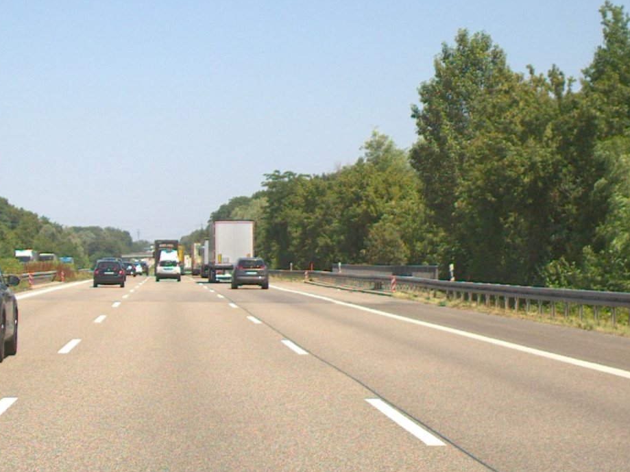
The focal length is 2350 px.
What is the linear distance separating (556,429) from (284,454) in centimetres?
363

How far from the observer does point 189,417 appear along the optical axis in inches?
842

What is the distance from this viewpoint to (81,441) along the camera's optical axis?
18.7m

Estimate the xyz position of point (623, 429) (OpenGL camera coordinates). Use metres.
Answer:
(2.64, -1.65, -20.29)

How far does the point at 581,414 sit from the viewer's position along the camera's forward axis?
22.4 m

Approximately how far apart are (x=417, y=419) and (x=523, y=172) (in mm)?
54673

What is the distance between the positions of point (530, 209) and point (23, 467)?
2421 inches

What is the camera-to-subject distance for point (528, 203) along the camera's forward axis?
7680 cm

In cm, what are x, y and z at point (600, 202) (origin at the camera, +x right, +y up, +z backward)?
(905, 105, -7532)

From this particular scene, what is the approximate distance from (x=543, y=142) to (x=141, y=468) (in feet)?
198

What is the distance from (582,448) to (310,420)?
3.29 meters

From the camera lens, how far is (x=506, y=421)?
2120cm

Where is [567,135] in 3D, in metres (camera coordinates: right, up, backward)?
(8.40, 3.33, -78.88)

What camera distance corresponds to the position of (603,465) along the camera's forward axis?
1706 cm

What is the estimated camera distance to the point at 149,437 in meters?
19.0

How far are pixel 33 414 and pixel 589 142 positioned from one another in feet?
178

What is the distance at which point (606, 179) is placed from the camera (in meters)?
75.2

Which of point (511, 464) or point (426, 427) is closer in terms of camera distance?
point (511, 464)

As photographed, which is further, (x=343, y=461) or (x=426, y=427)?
(x=426, y=427)

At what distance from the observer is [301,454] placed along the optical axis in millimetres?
17516
